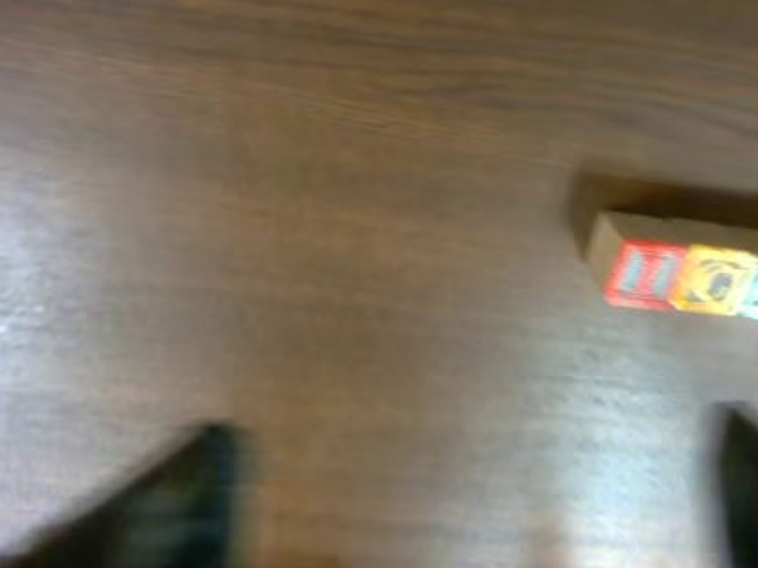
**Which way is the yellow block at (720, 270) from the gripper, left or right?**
From what I can see, right.

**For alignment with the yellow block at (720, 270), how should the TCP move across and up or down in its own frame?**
You'd move 4.4 inches to the right and 2.0 inches down.

